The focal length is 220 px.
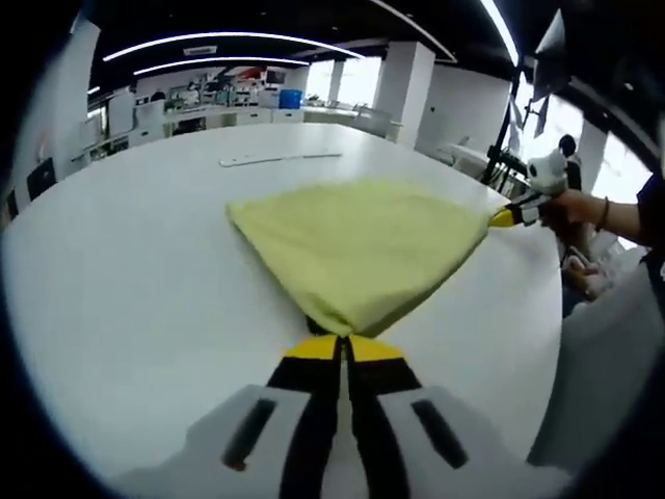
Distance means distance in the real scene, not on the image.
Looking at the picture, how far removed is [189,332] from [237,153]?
0.450 metres

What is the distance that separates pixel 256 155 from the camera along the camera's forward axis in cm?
44.2

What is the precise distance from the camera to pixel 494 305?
0.604 ft

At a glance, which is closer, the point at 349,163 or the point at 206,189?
the point at 206,189

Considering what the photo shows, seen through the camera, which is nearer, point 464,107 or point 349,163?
point 349,163

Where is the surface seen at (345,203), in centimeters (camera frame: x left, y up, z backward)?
(-0.6, 5.6, -29.8)

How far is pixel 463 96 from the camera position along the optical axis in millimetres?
3610

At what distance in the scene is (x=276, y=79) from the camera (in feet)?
13.351

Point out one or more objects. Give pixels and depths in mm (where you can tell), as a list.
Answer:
- strip (276, 159): 434 mm
- table (126, 270)

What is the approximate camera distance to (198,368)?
10.1cm

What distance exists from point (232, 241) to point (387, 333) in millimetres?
168

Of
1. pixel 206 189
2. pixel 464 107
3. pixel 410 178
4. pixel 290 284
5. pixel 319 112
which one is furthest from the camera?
pixel 464 107

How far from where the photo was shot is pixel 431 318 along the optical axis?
165mm

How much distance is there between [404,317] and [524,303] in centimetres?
17.5

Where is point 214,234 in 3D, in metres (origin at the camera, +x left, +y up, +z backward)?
(0.135, 0.010, -0.207)

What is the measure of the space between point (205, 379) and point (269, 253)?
0.394 ft

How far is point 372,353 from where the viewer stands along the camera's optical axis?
0.094 meters

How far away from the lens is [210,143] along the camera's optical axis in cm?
52.0
